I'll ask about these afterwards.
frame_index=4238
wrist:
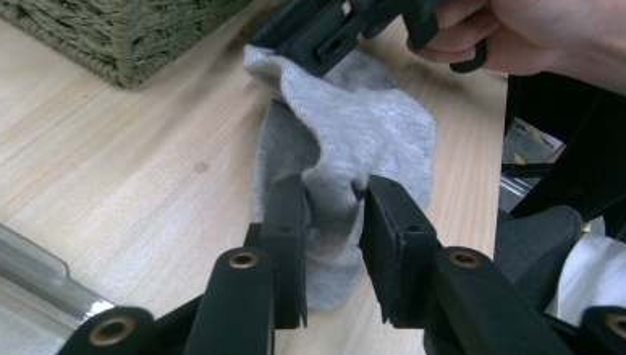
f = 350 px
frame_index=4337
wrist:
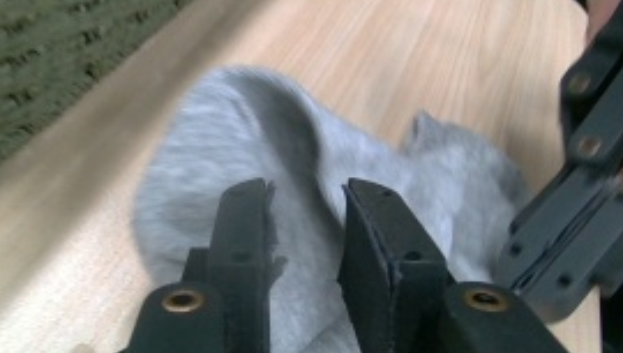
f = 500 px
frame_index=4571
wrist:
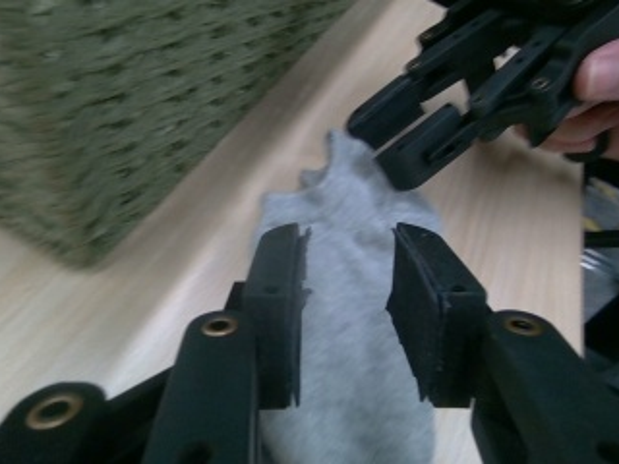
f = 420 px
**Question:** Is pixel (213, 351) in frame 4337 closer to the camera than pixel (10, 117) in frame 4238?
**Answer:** Yes

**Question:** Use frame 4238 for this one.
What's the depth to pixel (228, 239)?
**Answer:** 5.6 in

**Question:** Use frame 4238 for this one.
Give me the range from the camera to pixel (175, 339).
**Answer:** 2.4 in

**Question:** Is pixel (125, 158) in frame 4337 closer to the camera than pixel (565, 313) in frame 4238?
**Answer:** Yes

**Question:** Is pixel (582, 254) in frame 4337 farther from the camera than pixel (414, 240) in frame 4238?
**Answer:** Yes

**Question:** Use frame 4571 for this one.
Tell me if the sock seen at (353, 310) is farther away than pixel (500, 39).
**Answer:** No

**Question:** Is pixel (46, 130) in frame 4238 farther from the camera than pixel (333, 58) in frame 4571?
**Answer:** No

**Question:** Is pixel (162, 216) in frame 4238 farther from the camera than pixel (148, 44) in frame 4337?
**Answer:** No

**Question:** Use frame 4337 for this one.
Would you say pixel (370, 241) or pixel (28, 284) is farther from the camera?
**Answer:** Pixel (28, 284)

